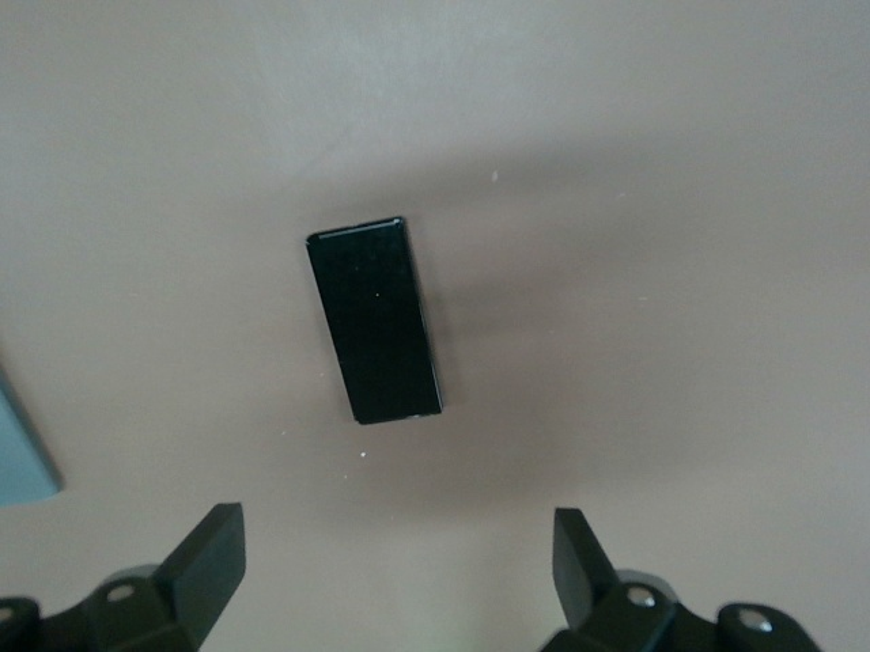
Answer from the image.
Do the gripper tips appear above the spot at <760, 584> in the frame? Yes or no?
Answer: Yes
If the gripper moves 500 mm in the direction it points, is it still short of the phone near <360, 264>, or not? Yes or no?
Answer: No
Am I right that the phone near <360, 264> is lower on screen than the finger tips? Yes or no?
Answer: No
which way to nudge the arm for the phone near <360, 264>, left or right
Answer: Left
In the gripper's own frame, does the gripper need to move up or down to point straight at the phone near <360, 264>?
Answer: Up
